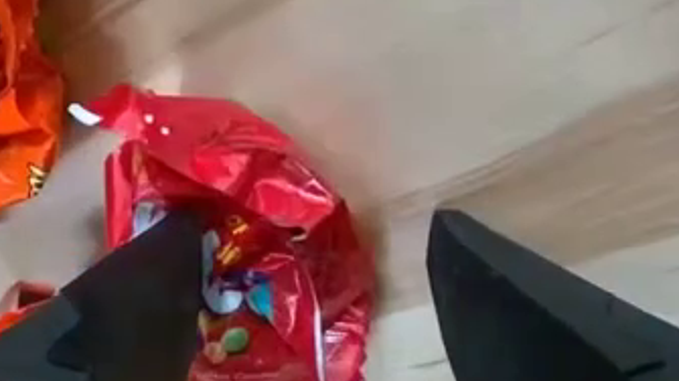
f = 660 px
Q: If the robot shifts sideways to the camera's left, does it go away from or toward the red packet at <223, 248>?
A: toward
Q: Want the red packet at <223, 248> farther from the image centre? Push it from which side, left or right?
A: right
